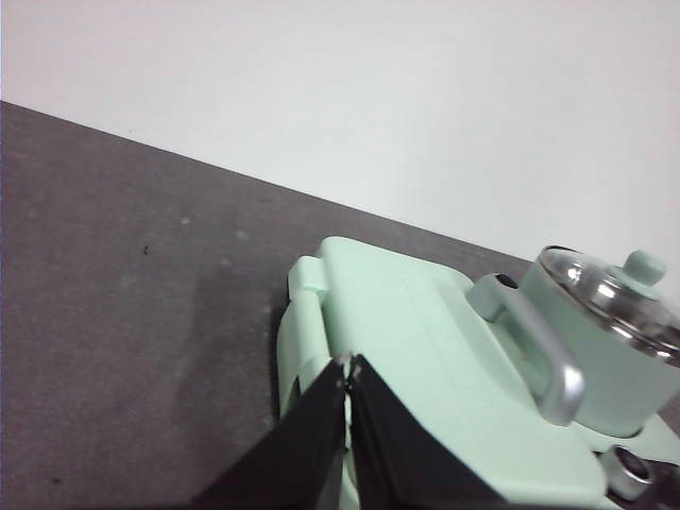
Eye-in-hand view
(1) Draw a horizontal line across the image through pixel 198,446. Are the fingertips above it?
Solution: Yes.
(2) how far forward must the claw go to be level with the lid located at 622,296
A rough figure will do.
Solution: Looks like 27 centimetres.
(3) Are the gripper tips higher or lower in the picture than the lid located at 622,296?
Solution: In the picture, the gripper tips appear lower than the lid located at 622,296.
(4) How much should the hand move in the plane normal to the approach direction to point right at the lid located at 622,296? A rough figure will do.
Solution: Go 23 centimetres right and 11 centimetres down.
